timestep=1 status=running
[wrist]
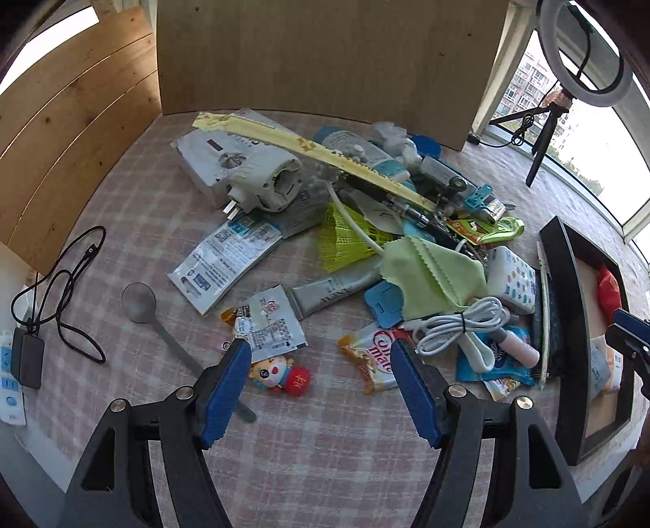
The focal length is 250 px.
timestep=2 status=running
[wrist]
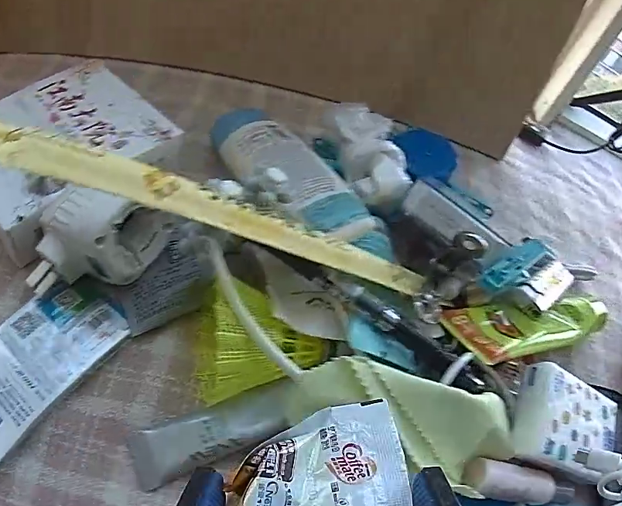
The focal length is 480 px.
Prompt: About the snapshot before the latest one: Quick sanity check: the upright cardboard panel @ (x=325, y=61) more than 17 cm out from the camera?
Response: Yes

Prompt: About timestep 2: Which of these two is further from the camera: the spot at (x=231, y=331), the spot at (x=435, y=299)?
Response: The spot at (x=435, y=299)

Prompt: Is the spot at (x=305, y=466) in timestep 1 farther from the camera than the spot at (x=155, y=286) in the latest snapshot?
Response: No

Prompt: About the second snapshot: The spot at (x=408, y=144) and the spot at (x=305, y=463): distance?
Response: ~27 cm

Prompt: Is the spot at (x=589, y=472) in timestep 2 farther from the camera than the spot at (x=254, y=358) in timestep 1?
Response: Yes

